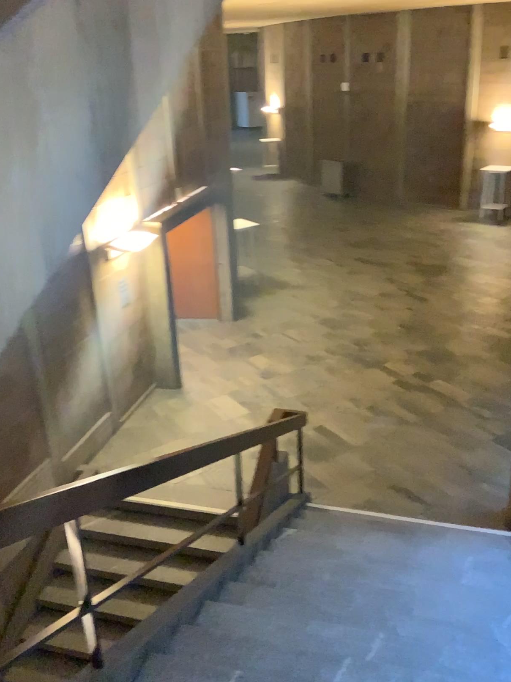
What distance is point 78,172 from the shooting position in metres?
2.59

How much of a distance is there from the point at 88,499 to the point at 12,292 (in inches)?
31.3

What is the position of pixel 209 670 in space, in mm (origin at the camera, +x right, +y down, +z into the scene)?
(-197, 1397, 2884)

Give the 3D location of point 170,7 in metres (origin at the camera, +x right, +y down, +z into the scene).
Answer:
(-0.40, -1.57, 3.15)

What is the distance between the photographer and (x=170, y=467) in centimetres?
299

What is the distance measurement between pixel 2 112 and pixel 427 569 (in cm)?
379

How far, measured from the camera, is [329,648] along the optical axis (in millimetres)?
3171

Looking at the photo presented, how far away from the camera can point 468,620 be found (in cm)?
367

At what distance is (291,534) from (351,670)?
1.99 meters

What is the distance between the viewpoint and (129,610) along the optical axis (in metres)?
3.05

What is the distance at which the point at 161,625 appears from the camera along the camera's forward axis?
3.09m

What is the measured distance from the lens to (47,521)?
7.12ft

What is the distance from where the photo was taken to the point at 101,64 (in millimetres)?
2714

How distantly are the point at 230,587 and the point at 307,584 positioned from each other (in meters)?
0.46

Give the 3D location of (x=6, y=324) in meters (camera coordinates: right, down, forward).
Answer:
(-0.81, -0.05, 2.18)

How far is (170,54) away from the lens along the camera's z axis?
10.6 ft
